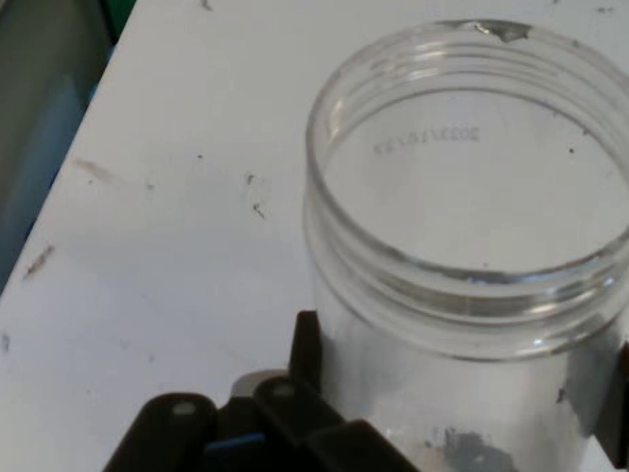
I'd like the distance from the camera to the spot at [135, 131].
A: 7.6 in B: 3.7 in C: 15.7 in
C
I want to know how far the spot at [248, 236] is from the spot at [236, 74].
A: 4.1 in B: 7.7 in
A
Say the depth of the spot at [236, 74].
A: 16.5 in B: 30.8 in C: 57.6 in
A
Give the depth of the spot at [34, 283] relative to the camera.
A: 19.3 in B: 6.9 in C: 13.7 in D: 9.7 in
C
For this image, determine the depth of the spot at [134, 196].
A: 62.3 in B: 14.7 in C: 128.3 in D: 30.3 in
B
Which sits closer to the camera, the spot at [248, 236] or the spot at [628, 3], in this frame?
A: the spot at [248, 236] B: the spot at [628, 3]
A
How far back from the lens is the spot at [206, 180]?
A: 26.6 in B: 14.9 in
B
